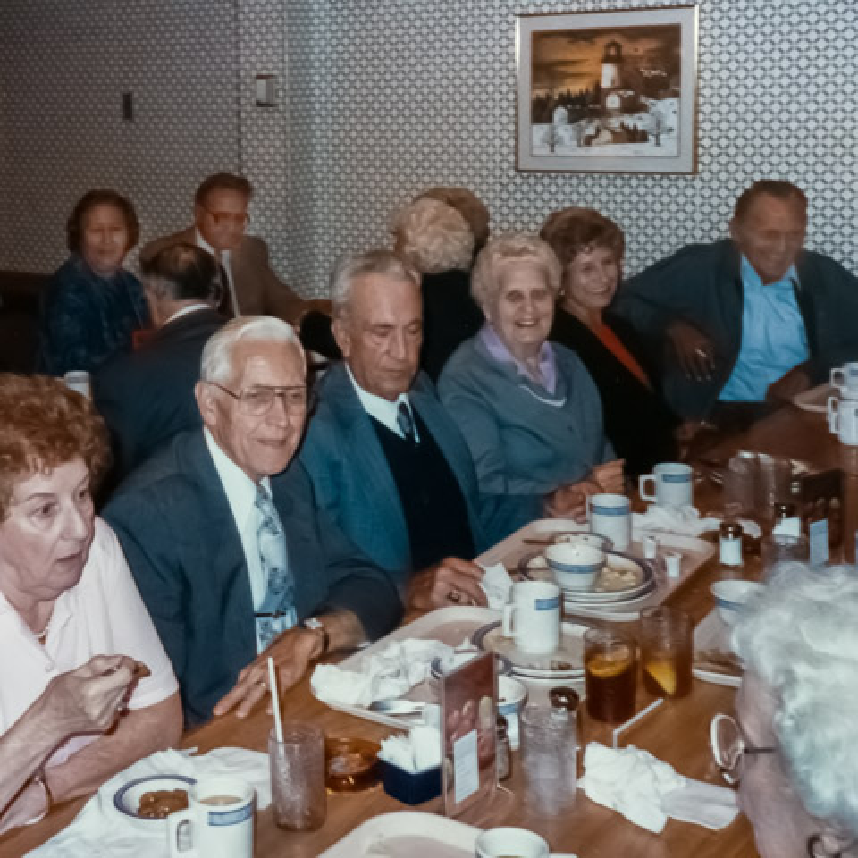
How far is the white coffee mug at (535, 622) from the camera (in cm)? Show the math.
Edge pixels: (532, 580), (532, 656)
Actual size ≈ 13.7 cm
Size in the image = 656 − 580 = 76 px
Focal length ≈ 1300 px
Depth = focal length × actual size ÷ size in the image = 1300 × 13.7 ÷ 76 = 234.3 cm
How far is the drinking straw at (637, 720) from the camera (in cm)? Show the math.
Edge pixels: (611, 745), (662, 697)
Actual size ≈ 11.7 cm
Size in the image = √((662 − 611)² + (745 − 697)²) = 70 px
Depth = focal length × actual size ÷ size in the image = 1300 × 11.7 ÷ 70 = 217.3 cm
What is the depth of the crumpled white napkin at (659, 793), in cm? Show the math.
Edge pixels: (582, 755), (731, 822)
Actual size ≈ 23.6 cm
Size in the image = √((731 − 582)² + (822 − 755)²) = 163 px
Depth = focal length × actual size ÷ size in the image = 1300 × 23.6 ÷ 163 = 188.2 cm
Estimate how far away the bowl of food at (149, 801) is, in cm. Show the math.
Edge pixels: (112, 797), (195, 782)
Actual size ≈ 12.1 cm
Size in the image = √((195 − 112)² + (797 − 782)²) = 84 px
Depth = focal length × actual size ÷ size in the image = 1300 × 12.1 ÷ 84 = 187.3 cm
